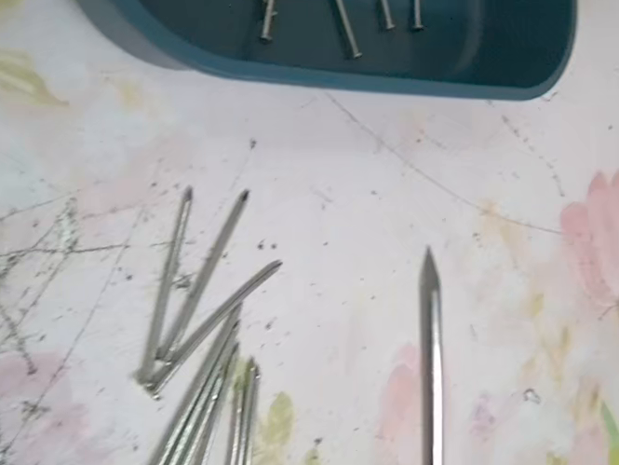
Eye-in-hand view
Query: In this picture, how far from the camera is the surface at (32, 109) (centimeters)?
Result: 24.6 cm
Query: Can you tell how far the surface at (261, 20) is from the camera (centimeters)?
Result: 28.5 cm
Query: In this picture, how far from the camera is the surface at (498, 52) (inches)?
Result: 13.5 in
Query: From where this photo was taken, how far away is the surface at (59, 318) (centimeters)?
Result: 25.4 cm
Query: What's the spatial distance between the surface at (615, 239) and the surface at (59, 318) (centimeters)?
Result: 38.2 cm
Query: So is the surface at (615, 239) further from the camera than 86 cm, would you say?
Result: No
